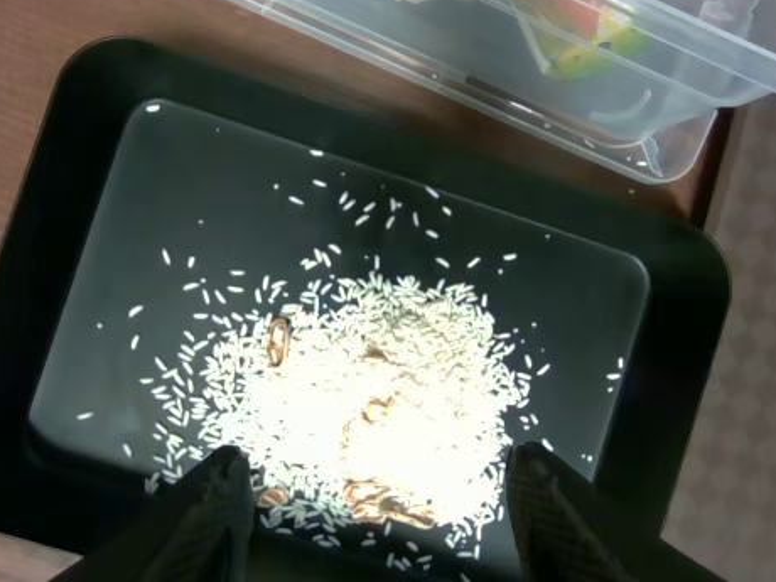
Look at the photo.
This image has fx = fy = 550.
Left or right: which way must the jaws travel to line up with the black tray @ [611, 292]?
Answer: Right for the black tray @ [611, 292].
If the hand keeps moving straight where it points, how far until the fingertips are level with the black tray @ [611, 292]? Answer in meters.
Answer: I'd say 0.153 meters.
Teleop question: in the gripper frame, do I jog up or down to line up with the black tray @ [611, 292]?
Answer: Shift down.
